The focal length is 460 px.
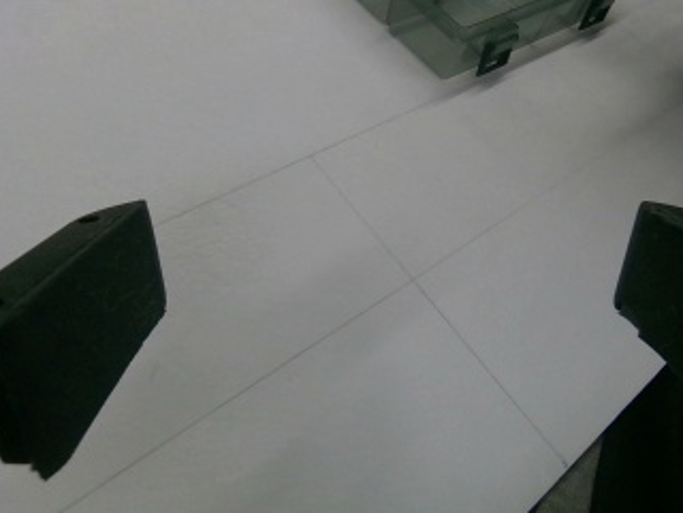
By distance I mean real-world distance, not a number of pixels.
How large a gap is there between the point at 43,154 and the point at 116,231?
206 mm

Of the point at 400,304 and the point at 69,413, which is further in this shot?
the point at 400,304

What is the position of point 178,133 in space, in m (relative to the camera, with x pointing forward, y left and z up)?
(0.259, 0.090, 0.068)

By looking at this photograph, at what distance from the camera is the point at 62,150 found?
0.242 m

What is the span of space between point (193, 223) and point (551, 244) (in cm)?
19.2

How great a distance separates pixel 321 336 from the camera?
8.31 inches

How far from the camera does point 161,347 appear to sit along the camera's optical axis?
199 millimetres

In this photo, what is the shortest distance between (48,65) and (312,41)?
16.0cm

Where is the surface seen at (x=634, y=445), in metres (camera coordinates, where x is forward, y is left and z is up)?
(0.222, -0.145, -0.093)

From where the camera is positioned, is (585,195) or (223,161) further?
(585,195)

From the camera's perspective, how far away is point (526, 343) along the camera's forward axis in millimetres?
223

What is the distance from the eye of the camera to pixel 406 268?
0.235 meters

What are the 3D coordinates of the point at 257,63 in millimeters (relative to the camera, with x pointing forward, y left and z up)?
(295, 53, 123)

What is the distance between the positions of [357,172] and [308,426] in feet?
0.456

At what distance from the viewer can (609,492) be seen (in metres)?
0.208

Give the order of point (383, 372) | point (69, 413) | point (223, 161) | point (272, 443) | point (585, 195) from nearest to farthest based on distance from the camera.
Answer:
1. point (69, 413)
2. point (272, 443)
3. point (383, 372)
4. point (223, 161)
5. point (585, 195)

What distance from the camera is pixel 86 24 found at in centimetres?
29.1

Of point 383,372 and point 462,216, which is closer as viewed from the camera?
point 383,372

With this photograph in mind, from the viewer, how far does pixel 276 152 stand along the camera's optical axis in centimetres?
26.0

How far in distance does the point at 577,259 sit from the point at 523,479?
0.122m

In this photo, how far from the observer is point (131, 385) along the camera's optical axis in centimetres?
19.0

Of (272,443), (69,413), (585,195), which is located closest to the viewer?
(69,413)

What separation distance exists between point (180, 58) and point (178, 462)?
232mm
